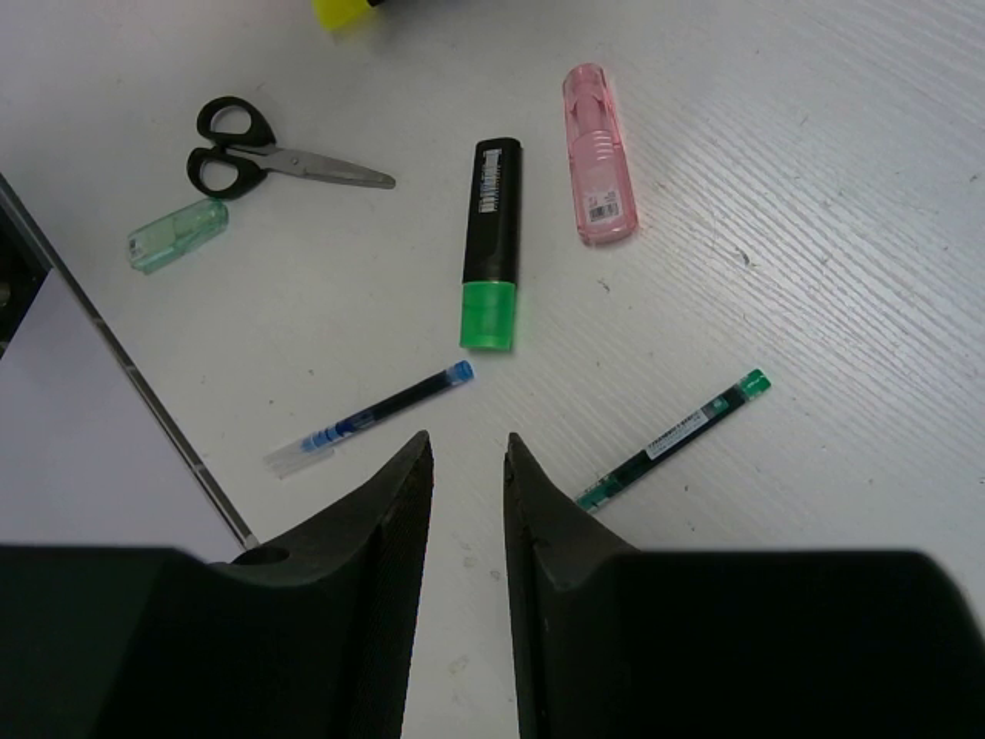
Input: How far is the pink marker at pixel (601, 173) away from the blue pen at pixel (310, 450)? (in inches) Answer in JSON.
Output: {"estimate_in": 8.6}
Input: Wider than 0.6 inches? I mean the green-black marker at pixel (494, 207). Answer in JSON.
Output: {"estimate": true}
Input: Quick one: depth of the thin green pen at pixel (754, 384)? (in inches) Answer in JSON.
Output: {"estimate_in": 9.8}
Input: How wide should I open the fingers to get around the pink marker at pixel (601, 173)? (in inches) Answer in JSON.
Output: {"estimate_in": 0.9}
